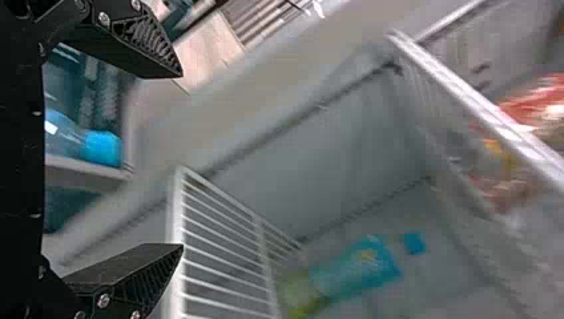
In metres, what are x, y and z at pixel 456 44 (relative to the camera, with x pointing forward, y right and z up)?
(0.334, 0.199, 0.133)

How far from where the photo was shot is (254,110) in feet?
1.097

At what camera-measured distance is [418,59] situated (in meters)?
0.243

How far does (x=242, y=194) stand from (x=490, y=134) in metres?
0.324

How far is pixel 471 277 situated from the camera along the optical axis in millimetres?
446

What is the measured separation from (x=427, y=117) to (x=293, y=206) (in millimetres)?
255

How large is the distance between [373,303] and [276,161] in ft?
1.006

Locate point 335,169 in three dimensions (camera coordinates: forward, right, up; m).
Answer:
(0.448, 0.076, -0.018)

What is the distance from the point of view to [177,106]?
33.2 cm

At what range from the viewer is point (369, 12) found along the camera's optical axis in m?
0.285

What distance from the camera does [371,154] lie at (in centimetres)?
44.3

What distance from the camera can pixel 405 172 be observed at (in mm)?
497

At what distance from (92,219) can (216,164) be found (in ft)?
0.629

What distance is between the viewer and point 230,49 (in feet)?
8.290

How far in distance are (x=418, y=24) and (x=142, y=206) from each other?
408mm

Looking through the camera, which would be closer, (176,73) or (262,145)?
(176,73)

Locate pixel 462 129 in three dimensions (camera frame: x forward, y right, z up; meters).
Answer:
(0.252, 0.154, 0.025)

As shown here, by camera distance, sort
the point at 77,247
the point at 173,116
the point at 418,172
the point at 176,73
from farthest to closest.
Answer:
the point at 418,172 → the point at 77,247 → the point at 173,116 → the point at 176,73

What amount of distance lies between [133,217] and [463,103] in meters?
0.418

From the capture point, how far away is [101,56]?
13.5cm

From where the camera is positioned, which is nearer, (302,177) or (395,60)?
(395,60)

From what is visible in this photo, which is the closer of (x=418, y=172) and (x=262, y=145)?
(x=262, y=145)

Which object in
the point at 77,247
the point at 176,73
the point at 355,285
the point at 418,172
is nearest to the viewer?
the point at 176,73
